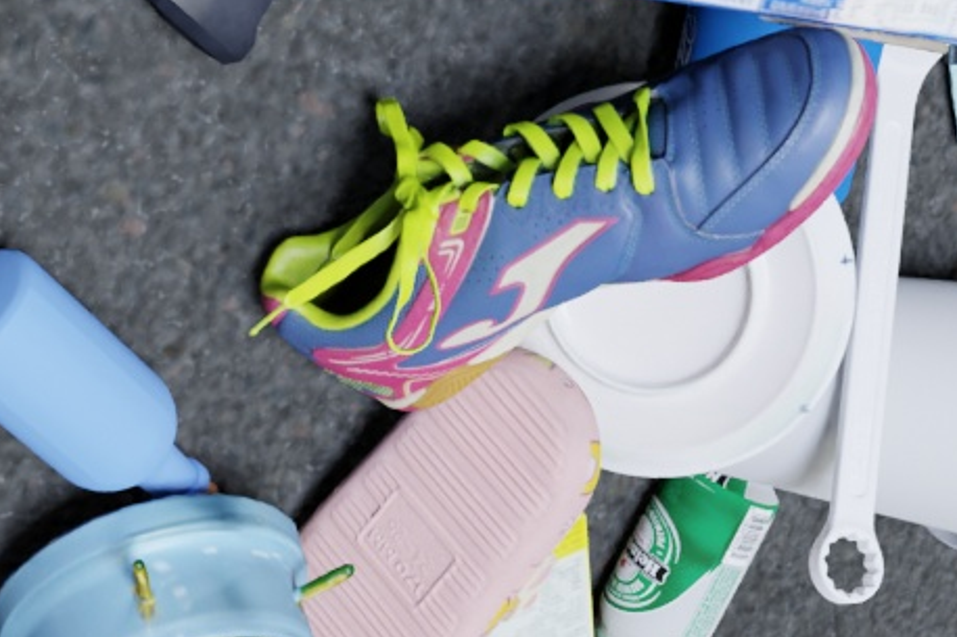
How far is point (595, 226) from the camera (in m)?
0.614
